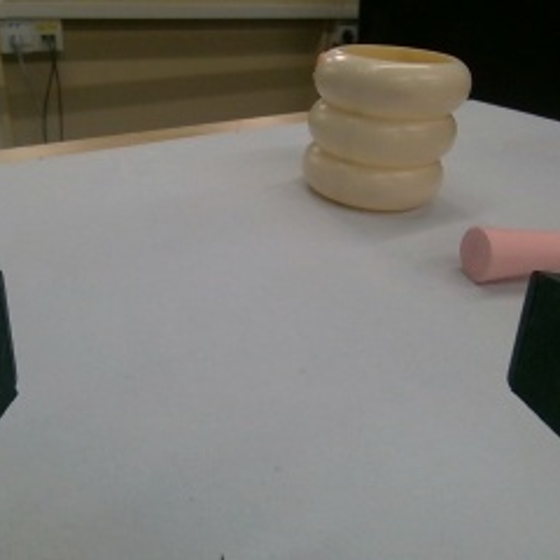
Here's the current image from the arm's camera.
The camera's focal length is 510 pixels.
Would a robot be mistaken if it reported that the cup appears left of the pink hairbrush in the camera image?
no

If your eyes travel up the frame, which of the cup or the pink hairbrush is the final one they meet?
the cup

Is it false that the pink hairbrush sits left of the photo's centre?
yes

Suppose you trimmed away the left half of the picture. Would most of the cup remain?
yes

